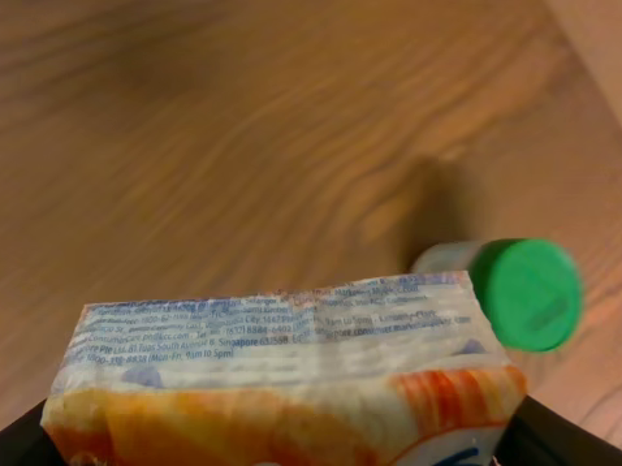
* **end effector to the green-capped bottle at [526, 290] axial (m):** 0.139
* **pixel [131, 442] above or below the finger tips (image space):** below
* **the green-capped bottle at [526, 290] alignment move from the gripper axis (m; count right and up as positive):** 0.151, -0.064
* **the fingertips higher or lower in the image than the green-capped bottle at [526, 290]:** lower
